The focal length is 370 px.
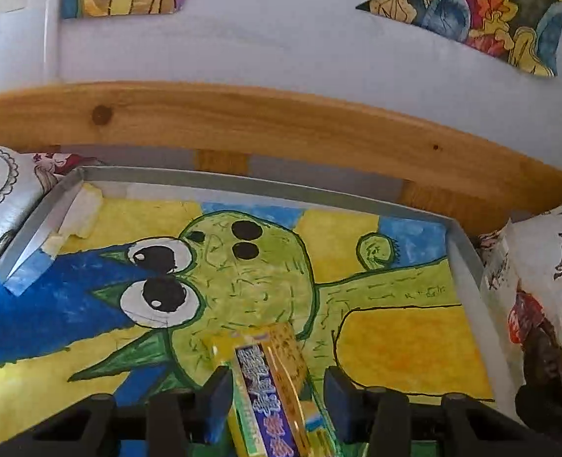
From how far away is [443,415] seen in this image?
7.9 centimetres

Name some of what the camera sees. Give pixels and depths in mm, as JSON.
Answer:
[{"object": "yellow snack bar", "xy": [270, 407], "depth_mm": 173}, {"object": "painted tray", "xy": [464, 259], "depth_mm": 289}]

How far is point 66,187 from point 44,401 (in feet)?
0.603

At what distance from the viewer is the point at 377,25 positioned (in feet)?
1.005

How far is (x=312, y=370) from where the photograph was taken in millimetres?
209

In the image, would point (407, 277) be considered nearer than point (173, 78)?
Yes

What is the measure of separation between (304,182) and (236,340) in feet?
0.530

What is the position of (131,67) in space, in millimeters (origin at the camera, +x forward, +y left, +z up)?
(319, 147, 166)

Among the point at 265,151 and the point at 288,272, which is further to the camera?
the point at 265,151

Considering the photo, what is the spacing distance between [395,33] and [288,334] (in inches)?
11.61

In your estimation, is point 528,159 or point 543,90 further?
point 543,90

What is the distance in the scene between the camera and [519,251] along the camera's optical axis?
25.8 centimetres

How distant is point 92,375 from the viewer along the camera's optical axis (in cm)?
18.2

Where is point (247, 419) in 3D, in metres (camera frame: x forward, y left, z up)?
(0.166, 0.017, -0.096)

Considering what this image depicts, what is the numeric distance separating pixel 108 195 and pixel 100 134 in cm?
5.6

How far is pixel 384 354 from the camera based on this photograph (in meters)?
0.227

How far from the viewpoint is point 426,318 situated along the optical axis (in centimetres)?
25.7

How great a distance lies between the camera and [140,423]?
3.17 inches
